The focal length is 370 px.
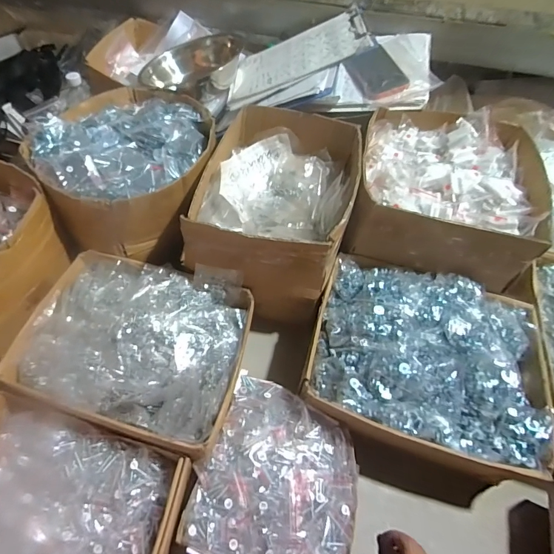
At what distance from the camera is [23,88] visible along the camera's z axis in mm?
913

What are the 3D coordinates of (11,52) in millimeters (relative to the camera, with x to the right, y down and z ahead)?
(-752, -636, 883)

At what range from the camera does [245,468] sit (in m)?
0.501

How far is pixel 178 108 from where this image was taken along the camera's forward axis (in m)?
0.700

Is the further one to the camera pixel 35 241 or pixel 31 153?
pixel 31 153

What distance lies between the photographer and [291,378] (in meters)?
0.614

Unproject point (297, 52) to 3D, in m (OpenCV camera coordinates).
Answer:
(0.040, -0.488, 0.770)

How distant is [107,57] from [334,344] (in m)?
0.847

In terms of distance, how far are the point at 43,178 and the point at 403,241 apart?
62.4cm

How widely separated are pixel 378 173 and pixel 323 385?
0.383 m

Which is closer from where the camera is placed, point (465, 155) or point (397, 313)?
point (397, 313)

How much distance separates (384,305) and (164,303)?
1.114 feet

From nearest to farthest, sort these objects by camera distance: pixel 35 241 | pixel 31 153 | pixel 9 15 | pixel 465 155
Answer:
pixel 35 241
pixel 31 153
pixel 465 155
pixel 9 15

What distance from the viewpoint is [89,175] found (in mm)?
568

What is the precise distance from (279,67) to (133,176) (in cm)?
42.2

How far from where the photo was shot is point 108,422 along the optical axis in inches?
18.79

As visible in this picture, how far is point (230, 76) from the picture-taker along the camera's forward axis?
0.784 metres

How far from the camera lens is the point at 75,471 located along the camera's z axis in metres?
0.472

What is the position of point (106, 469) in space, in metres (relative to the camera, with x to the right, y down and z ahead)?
(-0.229, 0.253, 0.482)

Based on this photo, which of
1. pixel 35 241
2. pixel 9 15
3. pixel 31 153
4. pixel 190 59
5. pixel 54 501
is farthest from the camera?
pixel 9 15

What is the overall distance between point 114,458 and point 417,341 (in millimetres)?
454

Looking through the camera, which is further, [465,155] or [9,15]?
[9,15]

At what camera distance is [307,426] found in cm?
54.7
